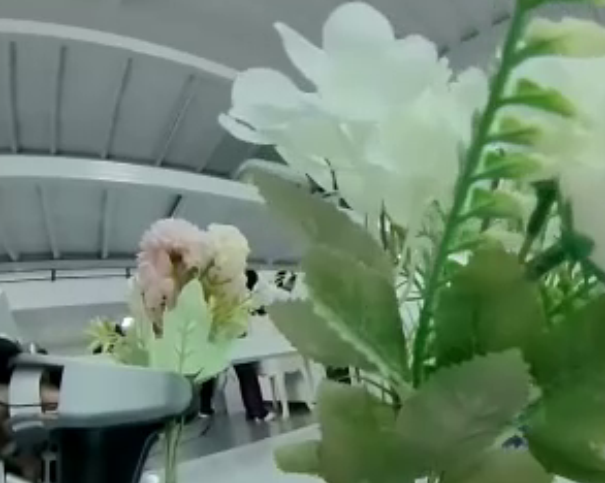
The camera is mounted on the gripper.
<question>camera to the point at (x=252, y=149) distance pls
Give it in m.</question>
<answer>It's 1.457 m away.</answer>
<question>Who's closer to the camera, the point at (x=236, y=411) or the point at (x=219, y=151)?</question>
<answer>The point at (x=219, y=151), by the look of it.</answer>
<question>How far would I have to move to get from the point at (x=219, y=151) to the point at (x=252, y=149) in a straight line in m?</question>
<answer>Looks like 0.141 m.</answer>
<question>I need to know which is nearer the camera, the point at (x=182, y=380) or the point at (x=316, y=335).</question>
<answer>The point at (x=316, y=335) is the nearer one.</answer>
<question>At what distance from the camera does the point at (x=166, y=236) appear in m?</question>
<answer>0.279 m from the camera.</answer>
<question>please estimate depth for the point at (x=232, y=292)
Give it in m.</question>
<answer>0.256 m or so.</answer>
